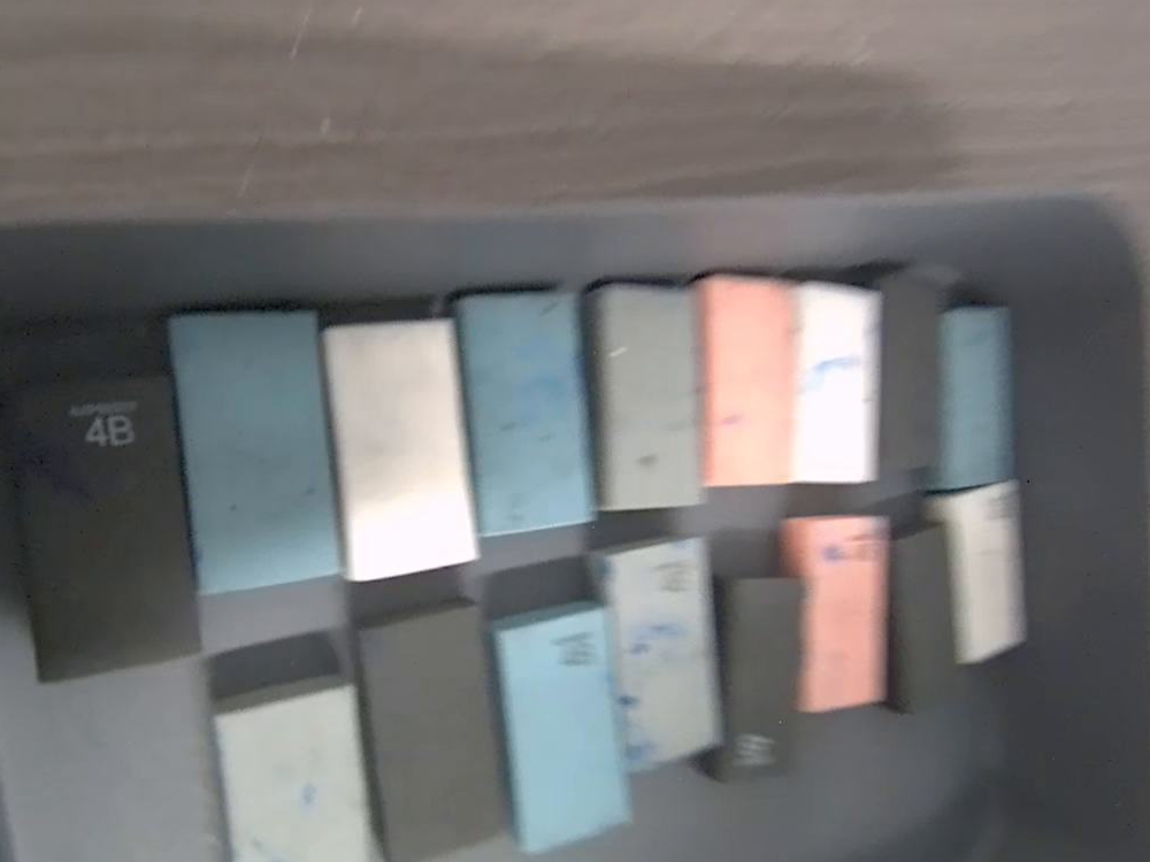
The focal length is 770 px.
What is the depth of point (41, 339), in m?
0.128
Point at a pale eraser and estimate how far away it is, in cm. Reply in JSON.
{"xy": [297, 798], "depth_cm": 14.4}
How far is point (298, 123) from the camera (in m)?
0.147
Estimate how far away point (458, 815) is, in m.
0.156
